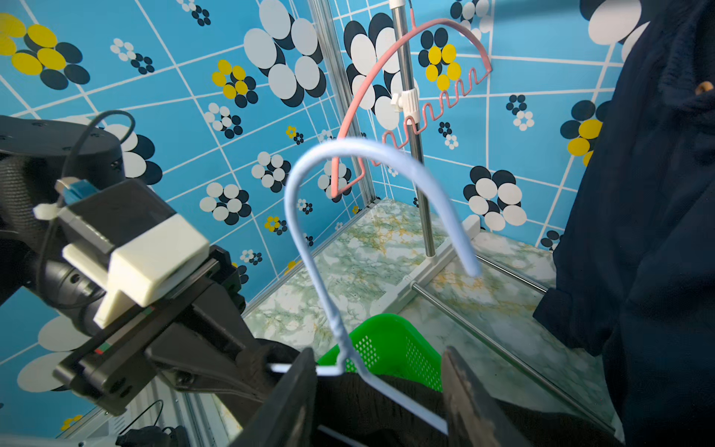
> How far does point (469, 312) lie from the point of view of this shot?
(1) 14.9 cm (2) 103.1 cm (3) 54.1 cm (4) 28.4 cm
(3)
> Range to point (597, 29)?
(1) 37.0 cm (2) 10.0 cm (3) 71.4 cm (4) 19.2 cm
(1)
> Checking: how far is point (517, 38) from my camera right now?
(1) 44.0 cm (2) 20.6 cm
(1)
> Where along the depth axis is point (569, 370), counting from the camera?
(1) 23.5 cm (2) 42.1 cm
(2)
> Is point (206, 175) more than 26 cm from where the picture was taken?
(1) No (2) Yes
(2)
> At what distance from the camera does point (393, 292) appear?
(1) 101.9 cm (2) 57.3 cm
(2)
